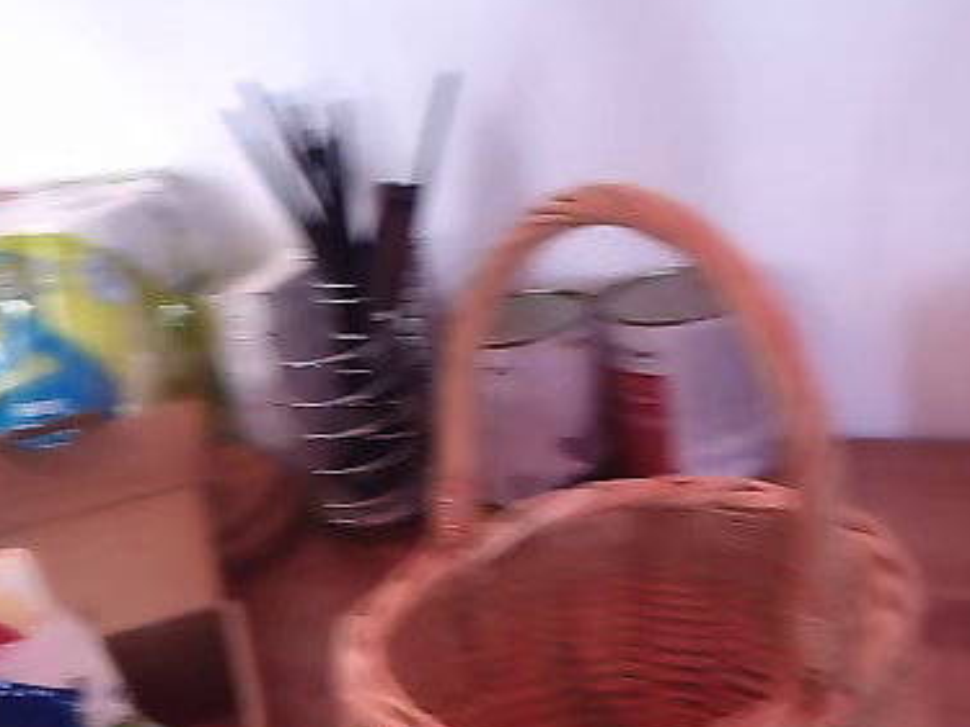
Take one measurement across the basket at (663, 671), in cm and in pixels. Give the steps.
Physical size: about 18.1 cm
Opposite edges: (429, 526), (919, 658)
Apparent size = sqrt((919 - 429)^2 + (658 - 526)^2) = 507 px
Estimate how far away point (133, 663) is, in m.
0.60
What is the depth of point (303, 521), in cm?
81.1
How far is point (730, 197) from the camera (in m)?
0.72
